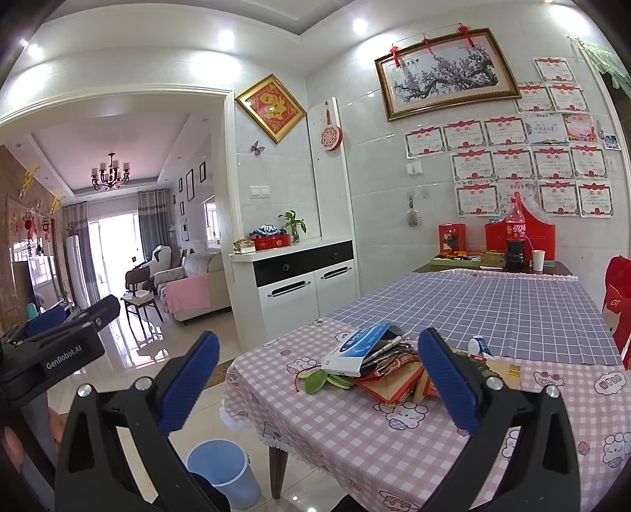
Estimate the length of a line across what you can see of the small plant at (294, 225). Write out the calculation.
Actual size ≈ 20.9 cm
Edge pixels: (288, 211), (299, 236)
Size in the image = sqrt((299 - 288)^2 + (236 - 211)^2) = 27 px
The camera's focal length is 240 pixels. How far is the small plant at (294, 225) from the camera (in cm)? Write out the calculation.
Distance = focal length * actual size / size in the image = 240 * 20.9 / 27 = 185.8 cm
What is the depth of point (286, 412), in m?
0.329
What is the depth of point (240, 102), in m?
1.496
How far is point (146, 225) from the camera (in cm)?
482.7
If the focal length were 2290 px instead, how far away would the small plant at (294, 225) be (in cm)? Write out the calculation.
Distance = focal length * actual size / size in the image = 2290 * 20.9 / 27 = 1772.6 cm
